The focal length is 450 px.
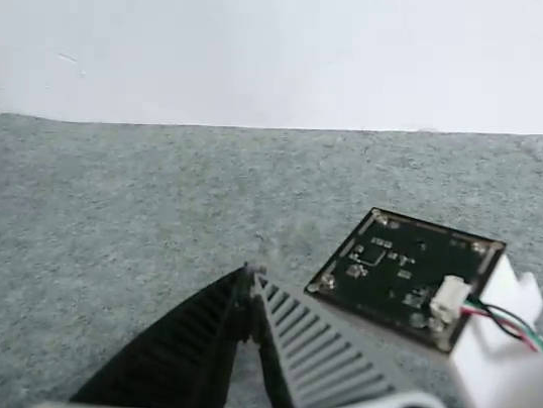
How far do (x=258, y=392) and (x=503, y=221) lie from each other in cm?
21.4

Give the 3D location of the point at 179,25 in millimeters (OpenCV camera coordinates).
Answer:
(-87, -168, 433)

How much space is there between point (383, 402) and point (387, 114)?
1.295 ft

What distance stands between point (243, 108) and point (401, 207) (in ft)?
0.67

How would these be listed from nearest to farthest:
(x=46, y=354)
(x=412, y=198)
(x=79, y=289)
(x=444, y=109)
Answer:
(x=46, y=354), (x=79, y=289), (x=412, y=198), (x=444, y=109)

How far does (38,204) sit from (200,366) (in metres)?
0.35

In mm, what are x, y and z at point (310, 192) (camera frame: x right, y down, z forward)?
(32, -9, 371)

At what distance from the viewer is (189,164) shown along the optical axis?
424 millimetres

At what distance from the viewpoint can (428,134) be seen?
43.8cm

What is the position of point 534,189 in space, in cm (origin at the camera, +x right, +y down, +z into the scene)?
(20.4, -1.1, 35.5)

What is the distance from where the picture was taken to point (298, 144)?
1.433 ft

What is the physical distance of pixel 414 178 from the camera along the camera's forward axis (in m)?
0.38

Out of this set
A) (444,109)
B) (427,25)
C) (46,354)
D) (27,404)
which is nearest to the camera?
(27,404)

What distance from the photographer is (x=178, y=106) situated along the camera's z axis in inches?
19.00

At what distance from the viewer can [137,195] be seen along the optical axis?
1.263ft

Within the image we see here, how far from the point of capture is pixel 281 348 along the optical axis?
0.10 meters

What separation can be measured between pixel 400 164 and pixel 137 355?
342 mm

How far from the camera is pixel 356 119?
45.3 cm

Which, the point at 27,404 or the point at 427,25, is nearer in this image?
the point at 27,404

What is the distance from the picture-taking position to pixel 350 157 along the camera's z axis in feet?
1.35

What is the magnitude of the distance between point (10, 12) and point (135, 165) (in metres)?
0.21

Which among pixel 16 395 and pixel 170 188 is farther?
pixel 170 188

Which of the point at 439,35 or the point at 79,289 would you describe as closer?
the point at 79,289
